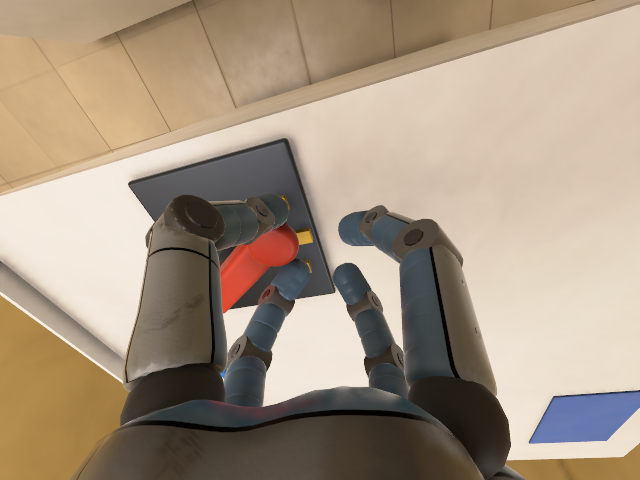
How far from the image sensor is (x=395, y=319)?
27.2 cm

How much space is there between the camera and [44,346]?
154.9cm

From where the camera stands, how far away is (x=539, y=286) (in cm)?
23.6

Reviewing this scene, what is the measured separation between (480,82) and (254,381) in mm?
199

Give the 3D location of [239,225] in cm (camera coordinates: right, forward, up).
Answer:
(-2.6, 7.8, 0.5)

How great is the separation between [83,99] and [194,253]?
1374 millimetres

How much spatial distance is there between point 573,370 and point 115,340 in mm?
589

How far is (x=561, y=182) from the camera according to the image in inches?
7.04

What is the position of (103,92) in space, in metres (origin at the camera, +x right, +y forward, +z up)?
(-0.825, 0.934, 0.562)

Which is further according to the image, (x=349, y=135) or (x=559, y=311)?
(x=559, y=311)

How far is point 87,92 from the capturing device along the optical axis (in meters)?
0.936

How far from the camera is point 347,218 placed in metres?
0.110

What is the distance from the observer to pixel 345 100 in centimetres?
15.5

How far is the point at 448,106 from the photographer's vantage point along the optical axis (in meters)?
0.155

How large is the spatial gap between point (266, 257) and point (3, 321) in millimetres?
2240

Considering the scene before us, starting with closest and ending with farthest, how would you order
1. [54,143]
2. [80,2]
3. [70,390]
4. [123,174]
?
[123,174] < [80,2] < [54,143] < [70,390]

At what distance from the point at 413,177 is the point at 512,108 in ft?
0.226

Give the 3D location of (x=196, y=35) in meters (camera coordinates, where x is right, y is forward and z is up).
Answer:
(-0.417, 0.827, 0.690)

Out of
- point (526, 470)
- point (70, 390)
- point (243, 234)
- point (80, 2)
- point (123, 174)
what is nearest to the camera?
point (243, 234)

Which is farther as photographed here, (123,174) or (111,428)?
(111,428)

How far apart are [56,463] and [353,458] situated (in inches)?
101.15

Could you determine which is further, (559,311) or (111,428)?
(111,428)

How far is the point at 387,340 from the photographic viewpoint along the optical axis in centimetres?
10.9
